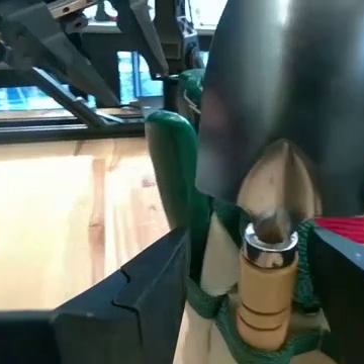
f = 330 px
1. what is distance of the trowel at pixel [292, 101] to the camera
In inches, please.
3.0 in.
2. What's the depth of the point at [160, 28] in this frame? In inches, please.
19.7 in.
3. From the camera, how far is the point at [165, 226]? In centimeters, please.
34.0 cm.
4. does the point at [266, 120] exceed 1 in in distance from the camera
Yes.
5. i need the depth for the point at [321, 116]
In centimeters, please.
7.6 cm.
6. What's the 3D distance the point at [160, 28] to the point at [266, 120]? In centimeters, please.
47.8 cm.
